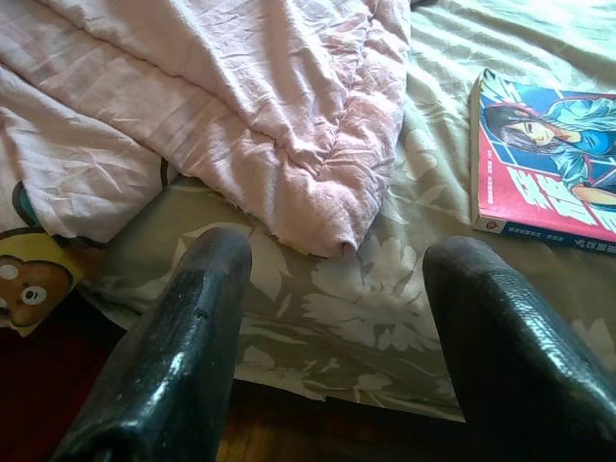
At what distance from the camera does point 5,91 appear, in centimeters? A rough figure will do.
26 centimeters
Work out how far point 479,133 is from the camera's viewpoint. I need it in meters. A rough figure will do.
0.29 meters
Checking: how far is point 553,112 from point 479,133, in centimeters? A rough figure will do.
7 centimeters
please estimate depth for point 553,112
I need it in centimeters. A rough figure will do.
30 centimeters
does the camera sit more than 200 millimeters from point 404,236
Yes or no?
yes
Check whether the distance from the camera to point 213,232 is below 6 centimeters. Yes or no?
no
